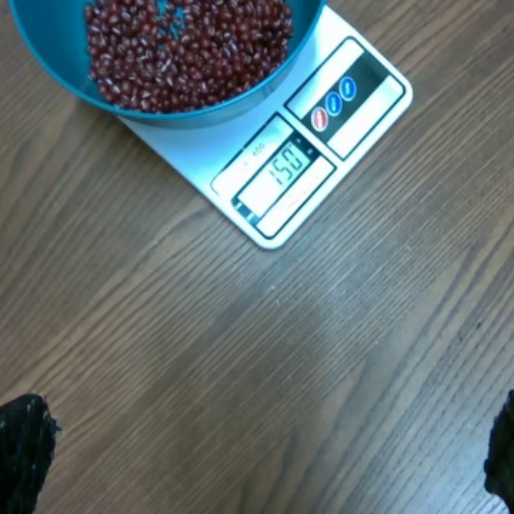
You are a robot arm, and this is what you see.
**What's the hand-relative offset to the blue bowl located at [56, 43]? [cm] Return JSON. Positive means right and up and forward.**
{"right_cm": -12.4, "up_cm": 6.7, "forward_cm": 21.1}

**how far the display located at [291, 162] from gripper fingers
[cm] Return JSON.**
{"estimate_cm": 23.8}

